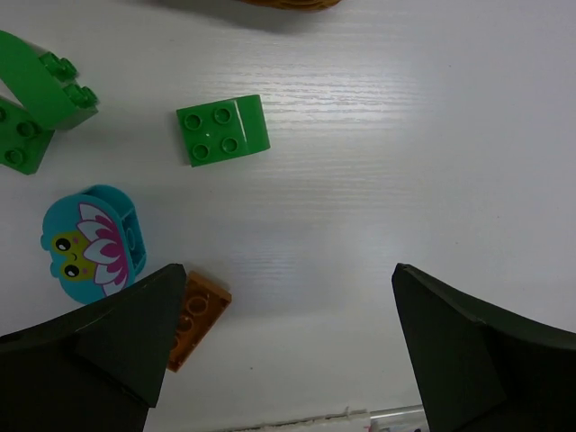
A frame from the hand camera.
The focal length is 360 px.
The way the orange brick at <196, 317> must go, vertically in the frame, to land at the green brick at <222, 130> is up.
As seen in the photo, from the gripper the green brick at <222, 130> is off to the left.
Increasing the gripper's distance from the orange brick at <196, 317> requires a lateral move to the right.
